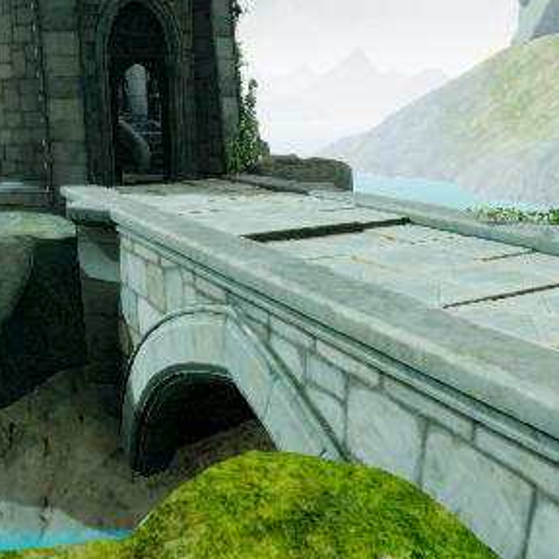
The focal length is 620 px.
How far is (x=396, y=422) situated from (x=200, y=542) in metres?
2.29

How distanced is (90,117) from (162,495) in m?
7.27

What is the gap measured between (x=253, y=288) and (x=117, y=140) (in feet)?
28.1

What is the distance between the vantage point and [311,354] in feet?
17.0

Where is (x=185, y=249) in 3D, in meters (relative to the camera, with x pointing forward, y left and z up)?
(6.90, 1.08, 0.32)

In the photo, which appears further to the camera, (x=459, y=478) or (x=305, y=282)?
(x=305, y=282)

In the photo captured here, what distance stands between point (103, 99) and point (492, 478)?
436 inches

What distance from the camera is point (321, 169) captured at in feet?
45.7

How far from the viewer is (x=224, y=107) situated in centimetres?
1369

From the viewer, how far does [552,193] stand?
43875mm

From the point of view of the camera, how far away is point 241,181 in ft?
42.4

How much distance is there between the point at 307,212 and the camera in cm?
922

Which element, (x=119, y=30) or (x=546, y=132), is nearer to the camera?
(x=119, y=30)

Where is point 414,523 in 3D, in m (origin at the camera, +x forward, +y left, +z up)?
(2.46, -0.52, -0.97)

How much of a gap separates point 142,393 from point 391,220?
4.35 meters

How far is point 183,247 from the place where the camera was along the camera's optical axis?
694cm

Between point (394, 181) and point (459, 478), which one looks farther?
point (394, 181)

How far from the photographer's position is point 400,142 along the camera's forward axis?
222 ft

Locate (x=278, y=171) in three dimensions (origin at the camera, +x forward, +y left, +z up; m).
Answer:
(13.39, 0.10, 2.22)

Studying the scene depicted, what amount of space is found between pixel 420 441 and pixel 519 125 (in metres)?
58.5

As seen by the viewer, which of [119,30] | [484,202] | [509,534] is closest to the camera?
[509,534]

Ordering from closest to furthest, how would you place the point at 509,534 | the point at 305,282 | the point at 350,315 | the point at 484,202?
the point at 509,534 → the point at 350,315 → the point at 305,282 → the point at 484,202

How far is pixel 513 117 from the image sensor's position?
5902 cm
